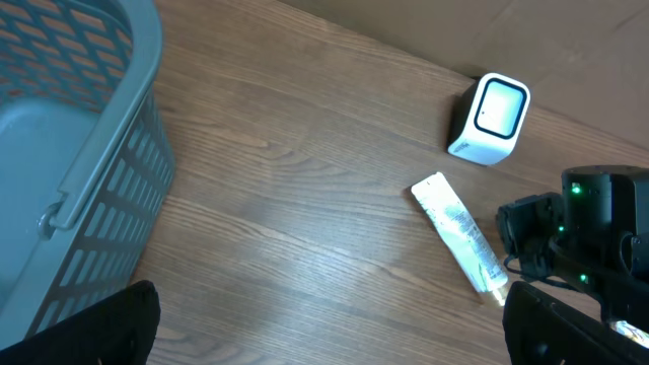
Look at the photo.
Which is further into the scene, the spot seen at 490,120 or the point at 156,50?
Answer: The spot seen at 490,120 is deeper.
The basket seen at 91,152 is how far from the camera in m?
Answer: 0.196 m, roughly.
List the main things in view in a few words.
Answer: Blue-grey basket, white box-shaped device, pale flat packet, black robotic device, dark gripper fingers
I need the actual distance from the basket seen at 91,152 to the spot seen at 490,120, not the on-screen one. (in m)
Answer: Roughly 0.507 m in a straight line.
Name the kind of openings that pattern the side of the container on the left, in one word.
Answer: Slots
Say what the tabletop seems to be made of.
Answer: It seems to be made of wood or a wood-look material.
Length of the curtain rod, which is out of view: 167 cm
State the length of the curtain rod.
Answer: The curtain rod is 167 cm long.
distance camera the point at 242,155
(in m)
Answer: Close to 0.490 m.
